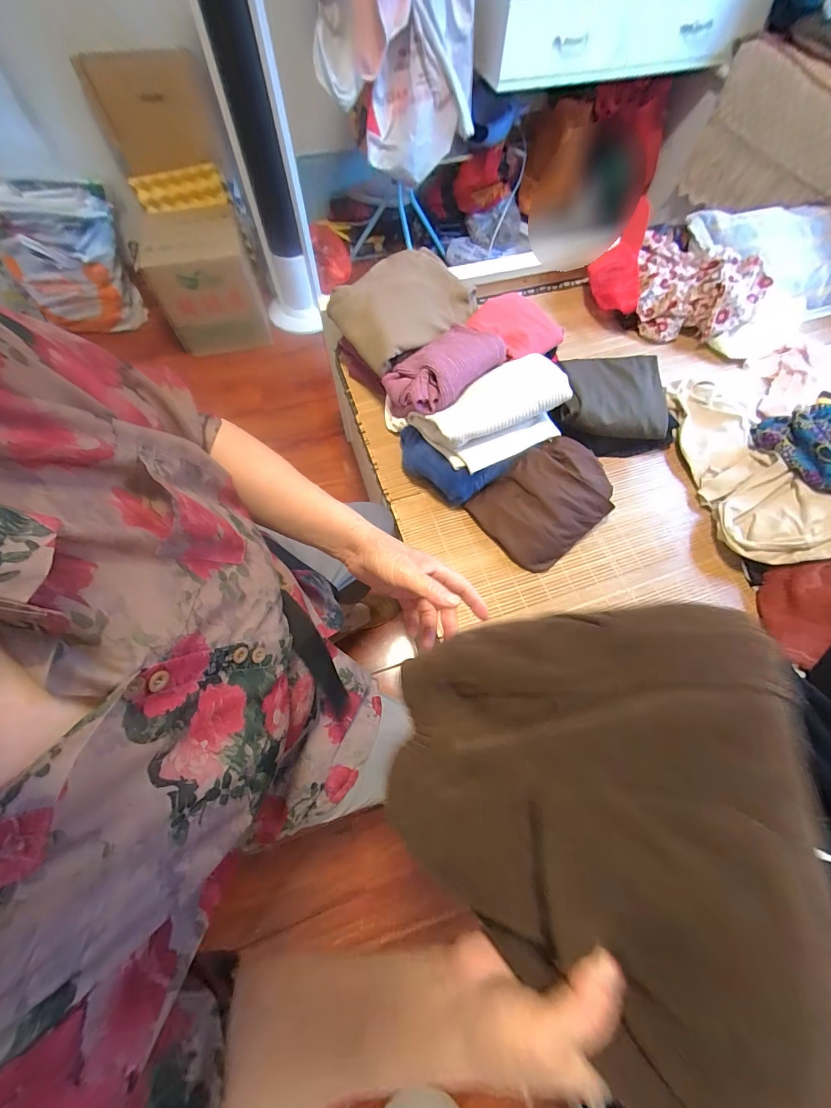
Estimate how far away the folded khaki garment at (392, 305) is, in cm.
83.6
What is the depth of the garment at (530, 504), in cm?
73.4
